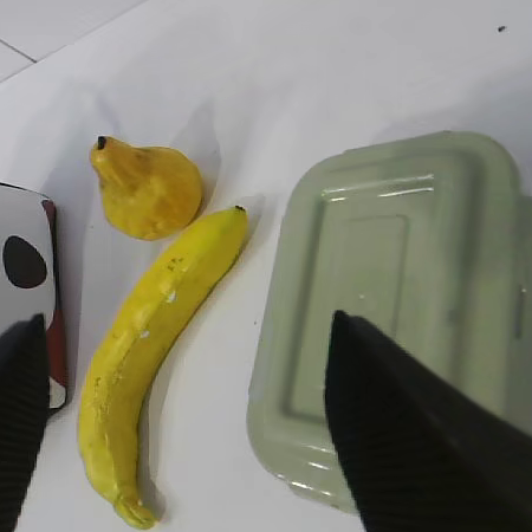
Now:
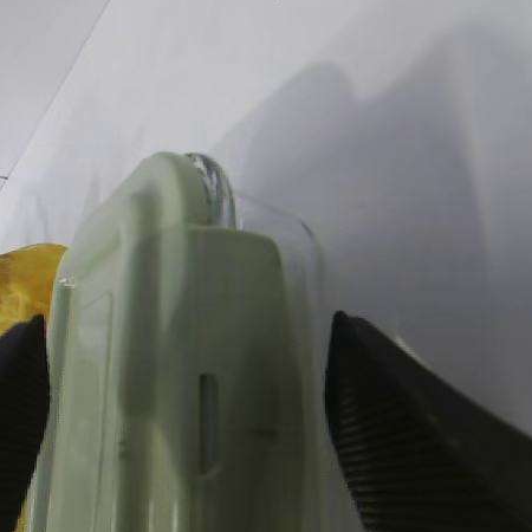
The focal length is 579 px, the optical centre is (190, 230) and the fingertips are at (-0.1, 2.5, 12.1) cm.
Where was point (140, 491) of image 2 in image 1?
[462, 343]
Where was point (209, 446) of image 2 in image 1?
[521, 324]
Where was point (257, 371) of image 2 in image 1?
out of view
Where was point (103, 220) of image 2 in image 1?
[382, 160]
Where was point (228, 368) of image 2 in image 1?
[529, 283]
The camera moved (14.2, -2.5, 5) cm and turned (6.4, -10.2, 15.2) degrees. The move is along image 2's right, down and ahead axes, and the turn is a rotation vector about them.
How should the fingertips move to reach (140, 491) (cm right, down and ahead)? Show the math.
In image 1: (462, 343)
Lens distortion: small
With the camera's turn undone = (462, 343) rotated by (-6.4, 10.2, -15.2) degrees = (642, 327)
Parallax in x = 642 - 140 = 502 px
Pixels from centre = 642 - 190 = 452 px
Depth = (focal length · move right - pixels from centre · move ahead) / parallax = (579 · 14.2 - 452 · 5) / 502 = (8221.8 - 2260) / 502 = 5961.8 / 502 = 11.9 cm
Right of the camera = (x - centre x) · depth / focal length = (140 - 190) · 11.9 / 579 = -1.0 cm
Down from the camera = (y - centre y) · depth / focal length = (491 - 230) · 11.9 / 579 = 5.4 cm
From the fingertips = (right, down, depth) - fingertips = (-1.0, 5.4, 11.9) - (-0.1, 2.5, 12.1) = (-0.9, 2.9, -0.2) cm
Between the fingers? no
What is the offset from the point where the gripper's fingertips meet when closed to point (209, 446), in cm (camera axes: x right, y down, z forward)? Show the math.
In image 1: (521, 324)
Lens distortion: small
With the camera's turn undone = (521, 324) rotated by (-6.4, 10.2, -15.2) degrees = (707, 289)
Parallax in x = 707 - 209 = 498 px
Pixels from centre = 707 - 190 = 517 px
Depth = (focal length · move right - pixels from centre · move ahead) / parallax = (579 · 14.2 - 517 · 5) / 498 = (8221.8 - 2585) / 498 = 5636.8 / 498 = 11.3 cm
Right of the camera = (x - centre x) · depth / focal length = (209 - 190) · 11.3 / 579 = 0.4 cm
Down from the camera = (y - centre y) · depth / focal length = (446 - 230) · 11.3 / 579 = 4.2 cm
From the fingertips = (right, down, depth) - fingertips = (0.4, 4.2, 11.3) - (-0.1, 2.5, 12.1) = (0.5, 1.7, -0.8) cm
Between the fingers? maybe
